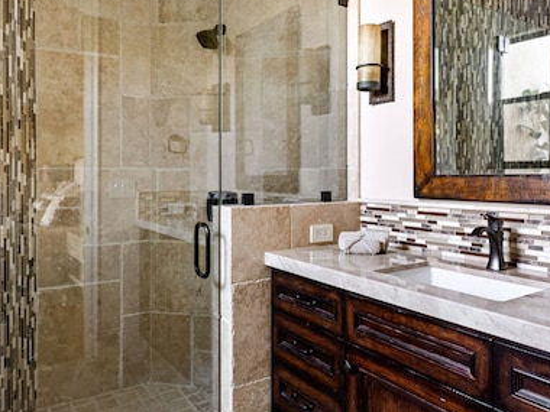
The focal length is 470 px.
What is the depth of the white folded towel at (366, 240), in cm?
202.3
